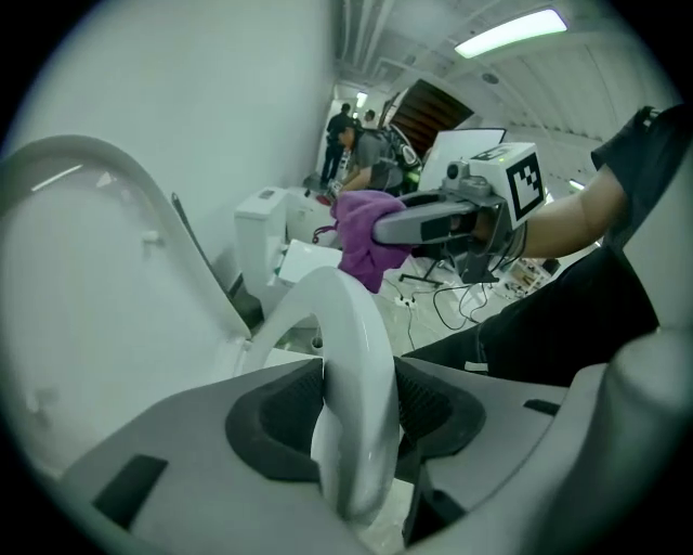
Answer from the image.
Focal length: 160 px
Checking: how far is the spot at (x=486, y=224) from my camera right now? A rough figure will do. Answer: 12 cm
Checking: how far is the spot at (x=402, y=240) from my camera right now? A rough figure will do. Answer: 15 cm
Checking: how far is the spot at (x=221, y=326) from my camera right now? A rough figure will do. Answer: 38 cm
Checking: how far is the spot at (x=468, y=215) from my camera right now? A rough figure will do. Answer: 13 cm
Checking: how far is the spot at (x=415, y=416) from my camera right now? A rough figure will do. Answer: 6 cm
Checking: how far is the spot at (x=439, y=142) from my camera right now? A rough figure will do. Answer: 187 cm
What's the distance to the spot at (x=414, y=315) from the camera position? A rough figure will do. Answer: 169 cm
